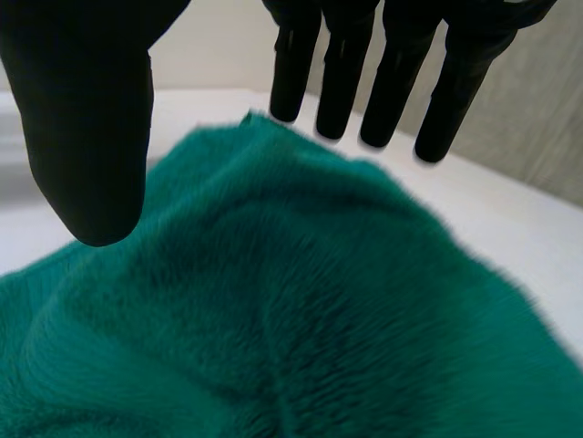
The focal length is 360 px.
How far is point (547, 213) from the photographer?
1.725ft

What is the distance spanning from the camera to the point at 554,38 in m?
0.53

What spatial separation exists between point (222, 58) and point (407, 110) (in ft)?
1.40

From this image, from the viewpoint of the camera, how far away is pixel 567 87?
0.53 meters

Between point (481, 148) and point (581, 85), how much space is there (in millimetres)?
160

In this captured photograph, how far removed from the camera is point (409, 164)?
61.6 cm

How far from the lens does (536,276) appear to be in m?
0.42

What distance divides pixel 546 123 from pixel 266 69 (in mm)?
597

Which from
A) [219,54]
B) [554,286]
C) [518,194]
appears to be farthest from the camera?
[219,54]

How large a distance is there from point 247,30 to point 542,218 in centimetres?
68.7

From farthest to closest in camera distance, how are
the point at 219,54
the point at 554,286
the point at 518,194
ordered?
the point at 219,54 → the point at 518,194 → the point at 554,286

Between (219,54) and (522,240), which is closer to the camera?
(522,240)

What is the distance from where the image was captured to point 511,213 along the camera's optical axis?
1.711 ft

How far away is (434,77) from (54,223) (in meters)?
0.67

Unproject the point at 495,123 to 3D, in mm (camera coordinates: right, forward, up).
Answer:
(355, 612, 159)

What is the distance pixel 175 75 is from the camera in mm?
795

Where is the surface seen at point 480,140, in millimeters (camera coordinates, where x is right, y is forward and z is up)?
(343, 636, 135)

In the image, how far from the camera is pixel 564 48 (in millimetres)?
522

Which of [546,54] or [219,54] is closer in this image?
[546,54]

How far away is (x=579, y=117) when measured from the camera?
526mm

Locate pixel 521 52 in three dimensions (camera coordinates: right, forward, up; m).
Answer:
(0.368, 0.561, 0.258)

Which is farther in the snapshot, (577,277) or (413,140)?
(413,140)
